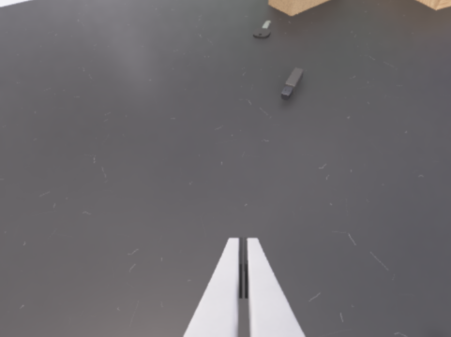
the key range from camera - 0.319 metres
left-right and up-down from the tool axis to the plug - right: 0.047 metres; up: 0.100 metres
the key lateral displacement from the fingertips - right: 0.026 metres
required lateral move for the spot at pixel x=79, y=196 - left
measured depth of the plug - 0.239 metres
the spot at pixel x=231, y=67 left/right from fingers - left: 0.013 metres
